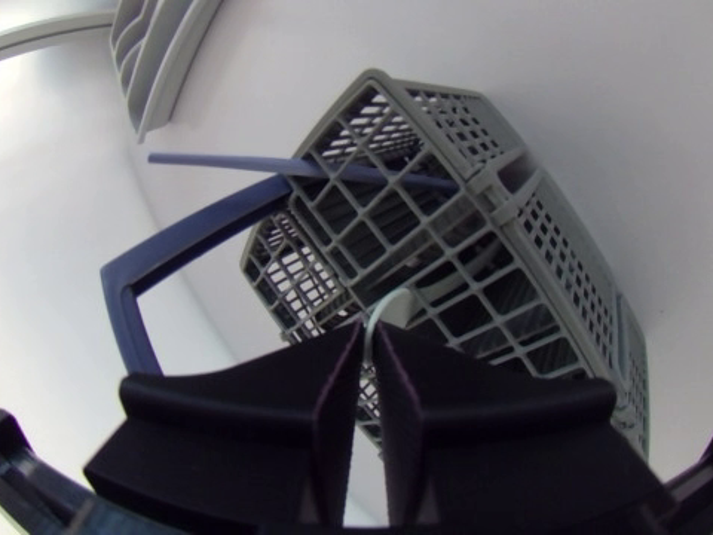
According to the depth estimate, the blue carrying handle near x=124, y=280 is 0.091 m from the camera.
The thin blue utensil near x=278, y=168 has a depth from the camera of 0.117 m.
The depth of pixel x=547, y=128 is 0.165 m.
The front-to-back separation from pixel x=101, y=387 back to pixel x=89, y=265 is 0.069 m.
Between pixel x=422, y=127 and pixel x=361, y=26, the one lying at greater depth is pixel x=361, y=26.
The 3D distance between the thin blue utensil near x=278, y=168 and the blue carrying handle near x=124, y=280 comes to 0.068 m.
